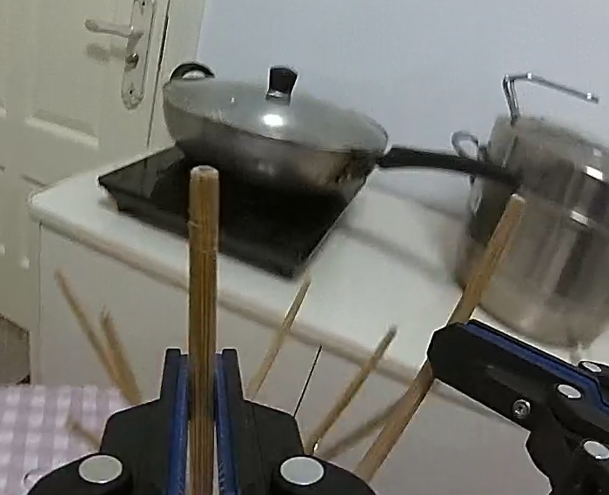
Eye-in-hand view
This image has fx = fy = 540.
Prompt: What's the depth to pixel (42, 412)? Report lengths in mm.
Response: Around 419 millimetres.

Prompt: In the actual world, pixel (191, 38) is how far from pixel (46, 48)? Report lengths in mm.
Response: 395 millimetres or so.

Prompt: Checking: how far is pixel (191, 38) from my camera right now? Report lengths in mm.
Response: About 967 millimetres.

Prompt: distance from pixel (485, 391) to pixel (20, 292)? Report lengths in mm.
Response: Estimated: 1539 millimetres.

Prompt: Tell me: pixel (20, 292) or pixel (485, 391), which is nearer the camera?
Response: Pixel (485, 391) is nearer.

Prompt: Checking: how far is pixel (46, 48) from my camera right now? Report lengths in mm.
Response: 1078 millimetres from the camera.

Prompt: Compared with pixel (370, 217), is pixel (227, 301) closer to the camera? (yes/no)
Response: yes

